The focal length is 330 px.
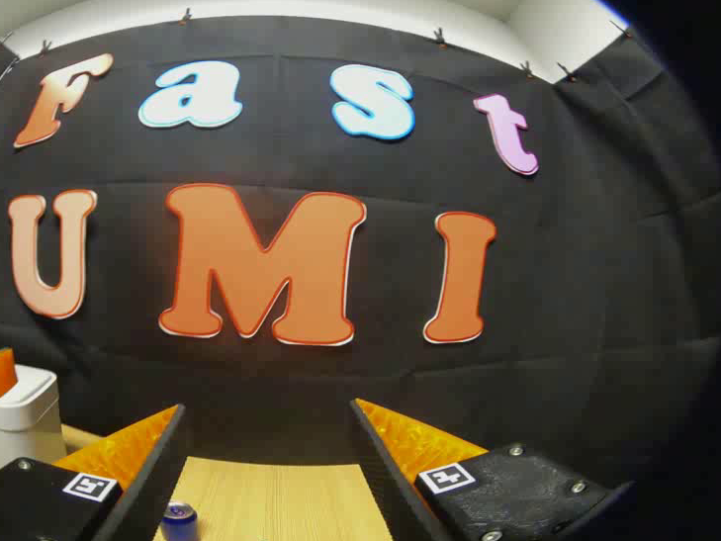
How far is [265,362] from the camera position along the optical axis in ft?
1.893

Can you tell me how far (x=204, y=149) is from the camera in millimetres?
541

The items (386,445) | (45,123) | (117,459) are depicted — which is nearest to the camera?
(117,459)

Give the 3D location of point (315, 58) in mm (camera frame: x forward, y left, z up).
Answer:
(623, 59, 588)

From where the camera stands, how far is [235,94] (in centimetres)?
57.1

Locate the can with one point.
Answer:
(179, 522)

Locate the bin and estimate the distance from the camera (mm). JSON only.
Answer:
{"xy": [19, 415], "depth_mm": 193}

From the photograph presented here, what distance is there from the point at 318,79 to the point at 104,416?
1044mm

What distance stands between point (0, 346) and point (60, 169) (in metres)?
0.556

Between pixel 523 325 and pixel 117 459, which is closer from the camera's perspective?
pixel 117 459

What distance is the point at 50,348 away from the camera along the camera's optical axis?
1.436 ft

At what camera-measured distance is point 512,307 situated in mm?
726

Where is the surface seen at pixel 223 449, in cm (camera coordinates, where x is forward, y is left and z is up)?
(57.3, 27.6, -47.3)

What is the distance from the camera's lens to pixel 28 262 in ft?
1.346

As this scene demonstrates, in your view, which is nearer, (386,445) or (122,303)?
(386,445)

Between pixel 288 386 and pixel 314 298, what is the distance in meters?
0.213

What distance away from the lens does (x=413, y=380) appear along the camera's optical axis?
662 mm

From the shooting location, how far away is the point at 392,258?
0.631m

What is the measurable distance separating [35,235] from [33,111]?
44.8 cm
